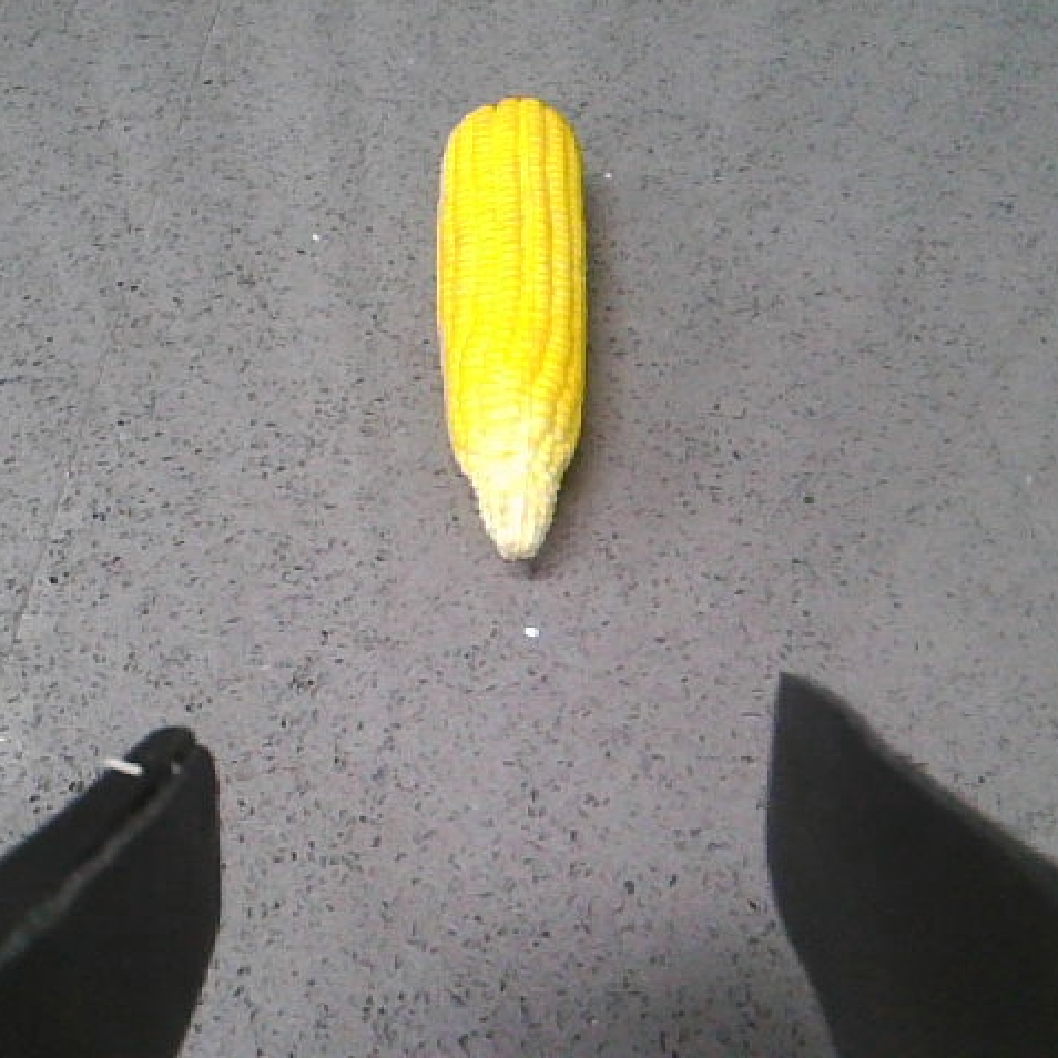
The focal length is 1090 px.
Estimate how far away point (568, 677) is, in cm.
31.2
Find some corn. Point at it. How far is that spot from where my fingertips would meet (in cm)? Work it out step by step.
Where the fingertips would meet: at (506, 799), depth ~ 11.7 cm
Corn: at (513, 169), depth ~ 37.0 cm
Forward = object depth - fingertip depth = 37.0 - 11.7 = 25.3 cm
Right of the fingertips ~ 0.9 cm
Down from the fingertips ~ -14.4 cm
Distance = sqrt(forward**2 + right**2 + down**2) = sqrt(25.3**2 + 0.9**2 + (-14.4)**2) = 29.1 cm
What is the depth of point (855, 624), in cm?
32.4
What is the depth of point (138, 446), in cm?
35.6
